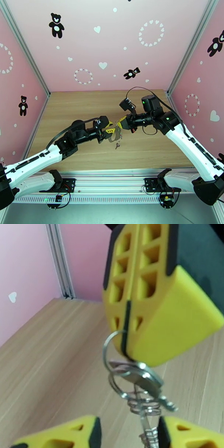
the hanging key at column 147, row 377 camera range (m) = 0.08
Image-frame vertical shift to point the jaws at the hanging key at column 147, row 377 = up
